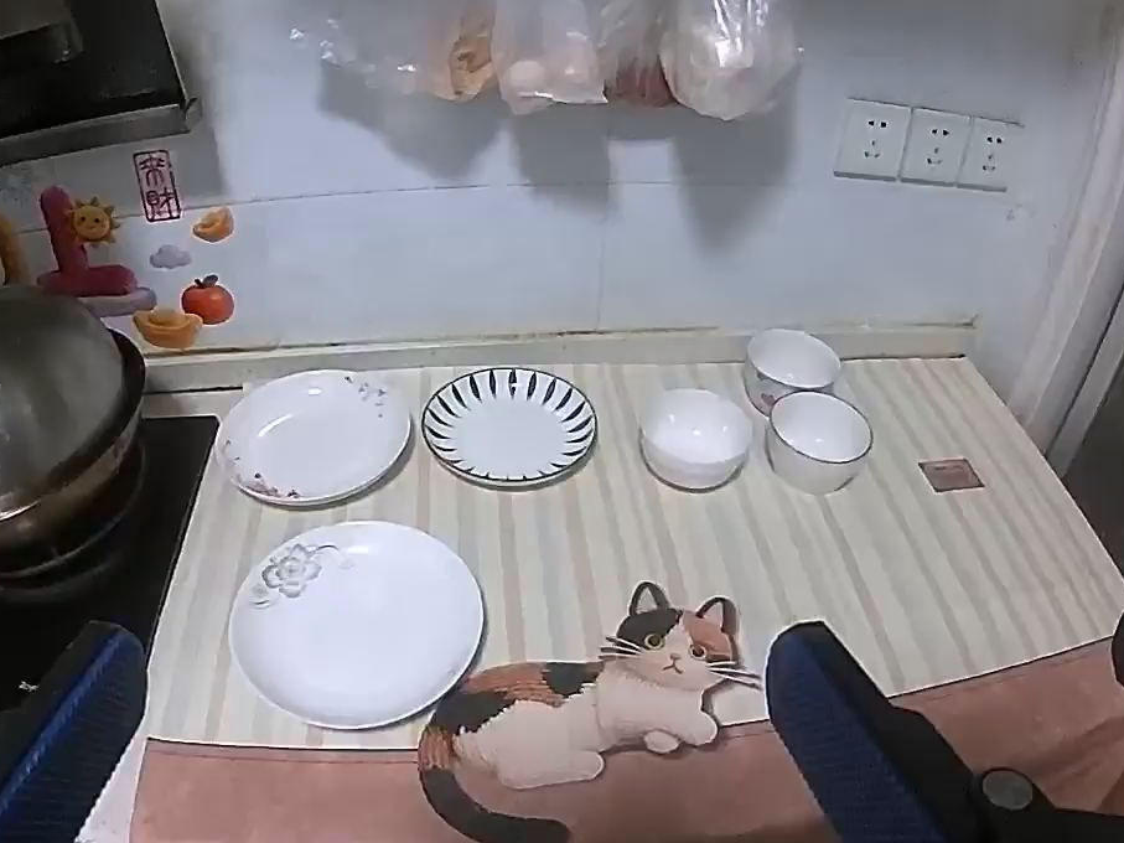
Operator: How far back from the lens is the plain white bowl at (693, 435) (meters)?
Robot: Around 0.787 m.
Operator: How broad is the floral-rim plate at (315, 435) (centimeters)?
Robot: 20.8 cm or so.
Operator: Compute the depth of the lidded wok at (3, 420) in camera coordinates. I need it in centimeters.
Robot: Looks like 55.3 cm.
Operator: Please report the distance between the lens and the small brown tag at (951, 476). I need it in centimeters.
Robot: 73.4 cm from the camera.
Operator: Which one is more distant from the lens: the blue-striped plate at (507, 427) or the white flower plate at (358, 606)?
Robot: The blue-striped plate sits farther back.
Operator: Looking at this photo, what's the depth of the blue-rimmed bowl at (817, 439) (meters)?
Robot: I'd say 0.752 m.
